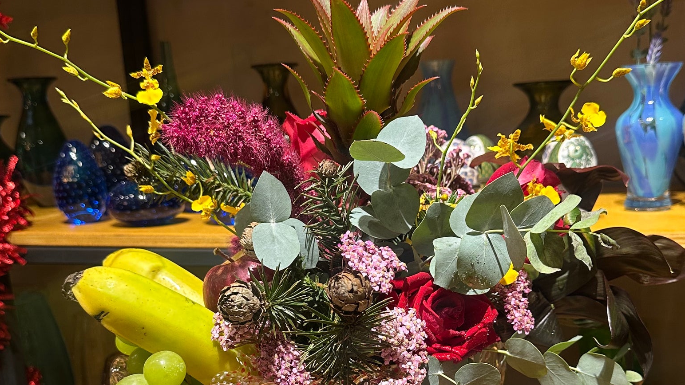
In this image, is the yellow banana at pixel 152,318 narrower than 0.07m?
yes
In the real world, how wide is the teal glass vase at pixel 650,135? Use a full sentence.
The teal glass vase at pixel 650,135 is roughly 0.060m across.
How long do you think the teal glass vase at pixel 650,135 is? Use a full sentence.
Tip to tip, the teal glass vase at pixel 650,135 measures about 0.134m.
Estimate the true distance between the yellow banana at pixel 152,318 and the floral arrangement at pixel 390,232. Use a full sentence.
Going straight from the yellow banana at pixel 152,318 to the floral arrangement at pixel 390,232 covers 0.159m.
